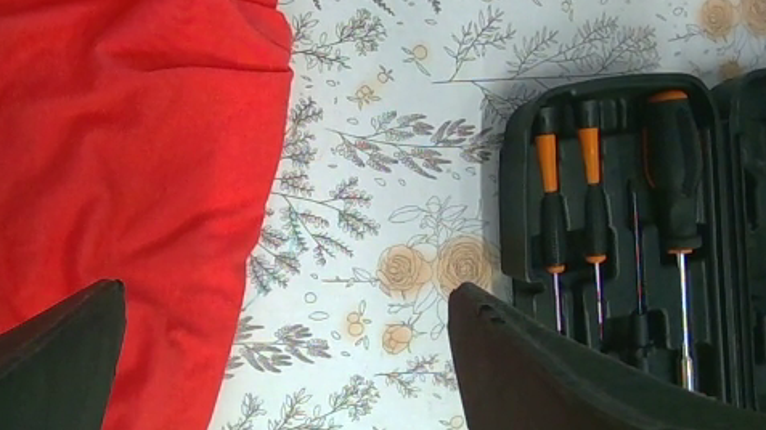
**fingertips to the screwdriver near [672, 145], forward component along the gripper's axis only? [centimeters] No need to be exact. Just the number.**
18

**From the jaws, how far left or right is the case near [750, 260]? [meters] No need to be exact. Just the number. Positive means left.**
-0.31

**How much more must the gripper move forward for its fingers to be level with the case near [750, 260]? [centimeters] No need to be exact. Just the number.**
16

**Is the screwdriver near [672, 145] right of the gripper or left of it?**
right

